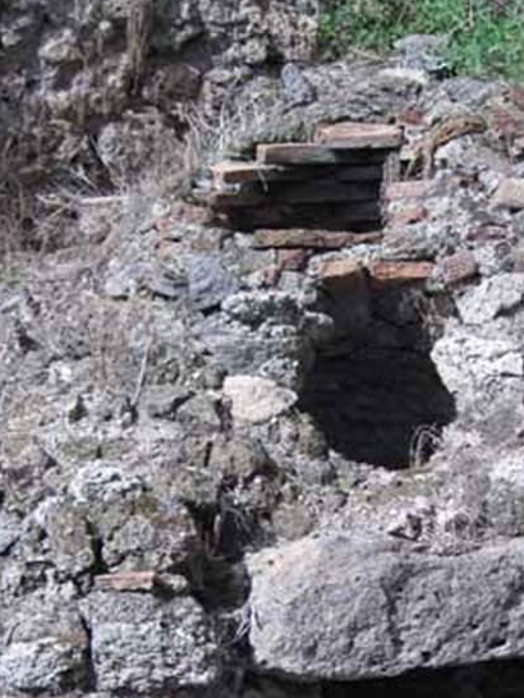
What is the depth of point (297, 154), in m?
4.125
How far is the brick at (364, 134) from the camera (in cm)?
416.4
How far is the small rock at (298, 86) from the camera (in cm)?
453.5
